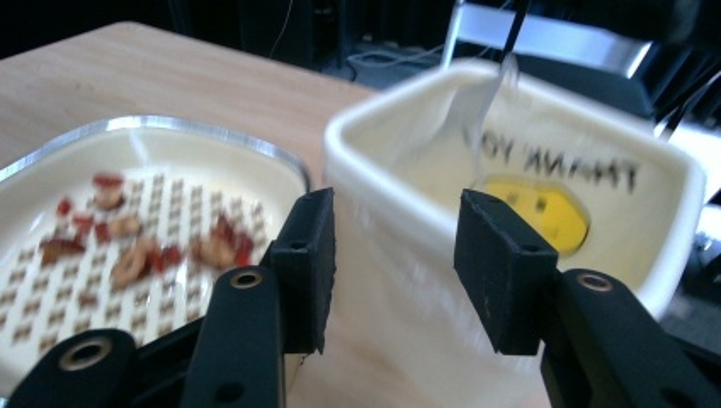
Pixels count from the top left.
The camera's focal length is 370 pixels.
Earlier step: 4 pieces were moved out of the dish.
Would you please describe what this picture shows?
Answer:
A black two-fingered gripper is over a wooden table with a patterned, silver-rimmed dish holding small red and brown pieces, next to a deep off-white container with a yellow patch and lettering inside.
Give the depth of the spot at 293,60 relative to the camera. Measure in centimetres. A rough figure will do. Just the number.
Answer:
159
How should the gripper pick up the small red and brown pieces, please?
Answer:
Please close the fingers gently around one piece at a time, so that it isn't crushed.
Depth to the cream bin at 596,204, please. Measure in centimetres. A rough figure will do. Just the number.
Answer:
24
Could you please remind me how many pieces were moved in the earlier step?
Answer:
4 pieces were moved.
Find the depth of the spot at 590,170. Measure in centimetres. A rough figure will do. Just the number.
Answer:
24
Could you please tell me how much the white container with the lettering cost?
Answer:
I'm sorry, but the photo can't show what it cost.
